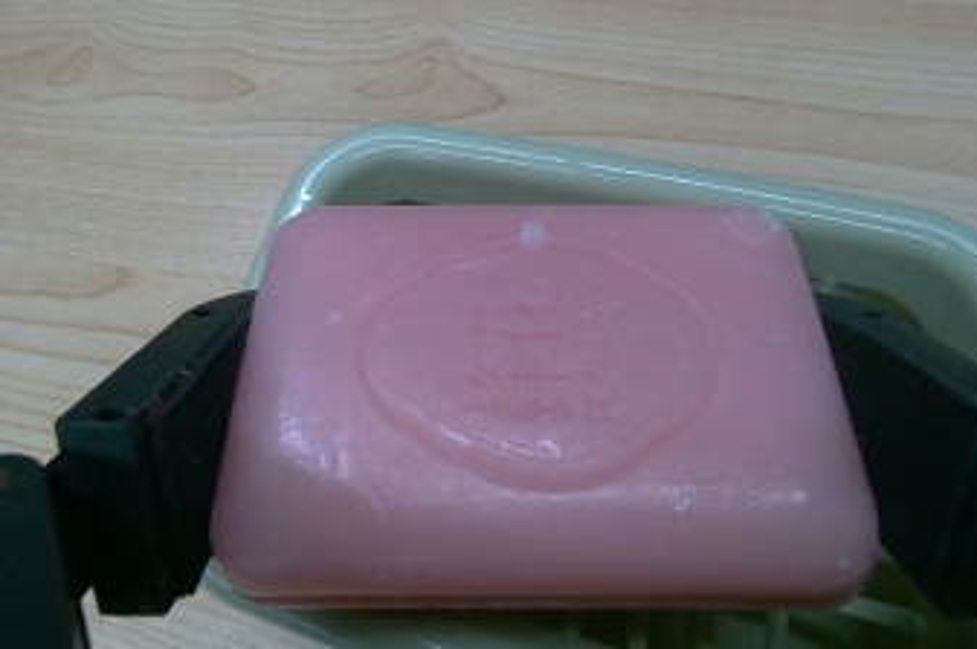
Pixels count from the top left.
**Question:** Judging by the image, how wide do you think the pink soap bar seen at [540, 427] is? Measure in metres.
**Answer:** 0.049

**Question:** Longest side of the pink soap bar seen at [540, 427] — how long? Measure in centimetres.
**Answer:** 7.4

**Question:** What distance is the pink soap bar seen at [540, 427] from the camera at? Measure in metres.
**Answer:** 0.072

